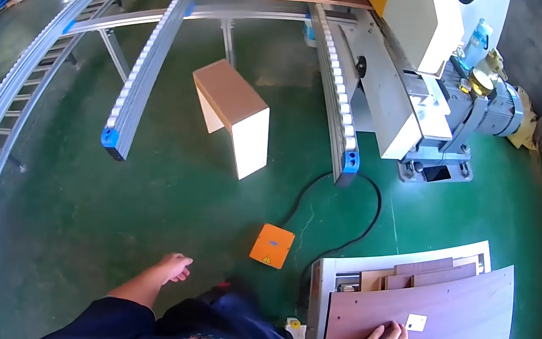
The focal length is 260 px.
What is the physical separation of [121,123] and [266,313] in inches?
46.54

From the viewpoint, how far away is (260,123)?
129.4cm

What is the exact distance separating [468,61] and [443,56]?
0.396m

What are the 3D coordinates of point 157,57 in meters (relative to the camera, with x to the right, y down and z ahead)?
(-0.424, -0.418, 0.861)

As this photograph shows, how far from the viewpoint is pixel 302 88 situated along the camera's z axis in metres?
1.949

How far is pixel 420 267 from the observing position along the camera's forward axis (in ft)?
2.127

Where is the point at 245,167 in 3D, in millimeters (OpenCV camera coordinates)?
(-149, -10, 1521)

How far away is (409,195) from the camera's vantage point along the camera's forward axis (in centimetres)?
169.3

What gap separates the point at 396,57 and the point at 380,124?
11.34 inches

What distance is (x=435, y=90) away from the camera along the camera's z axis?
2.614 ft

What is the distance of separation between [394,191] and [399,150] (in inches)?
32.73

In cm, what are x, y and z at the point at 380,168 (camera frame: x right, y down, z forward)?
(76.9, 1.1, 173.4)

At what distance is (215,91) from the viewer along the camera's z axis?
3.992 ft

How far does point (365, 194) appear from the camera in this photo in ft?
5.515

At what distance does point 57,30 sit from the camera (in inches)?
41.73

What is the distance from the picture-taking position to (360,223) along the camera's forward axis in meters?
1.589

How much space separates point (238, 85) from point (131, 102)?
65.9cm
